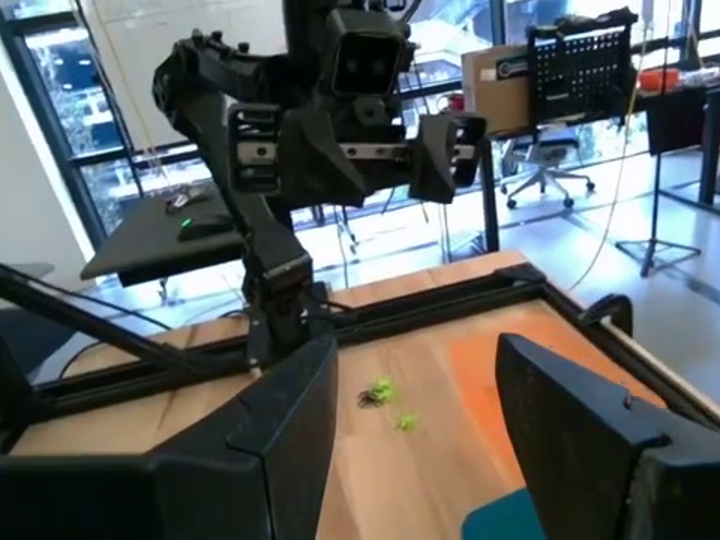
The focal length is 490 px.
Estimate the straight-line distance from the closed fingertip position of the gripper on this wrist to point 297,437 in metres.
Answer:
0.045

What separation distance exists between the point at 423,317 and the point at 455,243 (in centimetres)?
241.9

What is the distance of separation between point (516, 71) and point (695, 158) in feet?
7.713

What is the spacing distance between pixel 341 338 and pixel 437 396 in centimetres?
17.9

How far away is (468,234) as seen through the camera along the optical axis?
3.145m

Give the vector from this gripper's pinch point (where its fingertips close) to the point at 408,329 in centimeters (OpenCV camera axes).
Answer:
(5.6, 6.6, 58.4)

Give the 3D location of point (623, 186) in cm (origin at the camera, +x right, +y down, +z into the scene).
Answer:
(191.5, -60.5, 344.7)

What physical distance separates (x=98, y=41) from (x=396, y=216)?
7.108 feet

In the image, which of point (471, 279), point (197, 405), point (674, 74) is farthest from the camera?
point (674, 74)

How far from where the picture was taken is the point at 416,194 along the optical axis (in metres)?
0.331

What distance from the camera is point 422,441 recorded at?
496 mm

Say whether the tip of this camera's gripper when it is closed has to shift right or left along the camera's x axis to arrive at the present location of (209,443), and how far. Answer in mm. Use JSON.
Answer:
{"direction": "left", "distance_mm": 33}

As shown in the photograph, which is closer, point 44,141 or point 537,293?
point 537,293

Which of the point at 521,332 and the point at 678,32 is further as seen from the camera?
the point at 678,32

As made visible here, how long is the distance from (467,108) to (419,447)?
84.90 inches

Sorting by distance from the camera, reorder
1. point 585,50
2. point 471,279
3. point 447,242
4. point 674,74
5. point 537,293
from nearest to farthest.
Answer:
point 537,293 < point 471,279 < point 585,50 < point 674,74 < point 447,242

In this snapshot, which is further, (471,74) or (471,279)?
(471,74)

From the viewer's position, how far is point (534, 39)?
2015 millimetres

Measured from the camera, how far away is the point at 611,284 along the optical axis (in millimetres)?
2326

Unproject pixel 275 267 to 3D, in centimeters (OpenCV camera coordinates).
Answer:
(-10.3, -0.3, 60.0)

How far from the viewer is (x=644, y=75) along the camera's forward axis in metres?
2.232

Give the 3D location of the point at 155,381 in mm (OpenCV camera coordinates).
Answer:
(-276, 151, 666)

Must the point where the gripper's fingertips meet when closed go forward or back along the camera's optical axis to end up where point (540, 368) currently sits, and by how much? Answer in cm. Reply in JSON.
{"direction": "back", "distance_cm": 2.5}

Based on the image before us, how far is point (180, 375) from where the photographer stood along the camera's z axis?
0.667m

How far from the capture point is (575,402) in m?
0.071

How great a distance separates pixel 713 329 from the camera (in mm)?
1877

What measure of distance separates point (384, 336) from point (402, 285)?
0.150 metres
